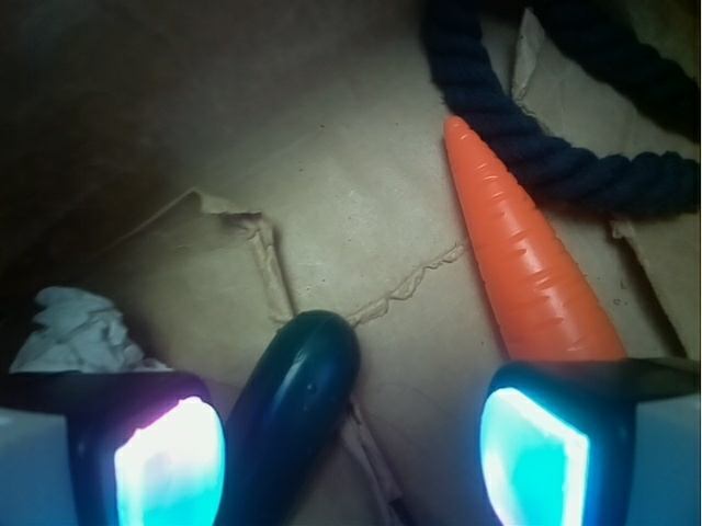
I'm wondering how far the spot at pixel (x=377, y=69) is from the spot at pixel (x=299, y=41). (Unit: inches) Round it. 1 inch
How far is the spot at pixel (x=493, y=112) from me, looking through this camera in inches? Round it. 4 inches
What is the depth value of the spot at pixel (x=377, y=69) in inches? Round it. 5 inches
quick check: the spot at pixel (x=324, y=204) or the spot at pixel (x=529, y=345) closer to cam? The spot at pixel (x=529, y=345)
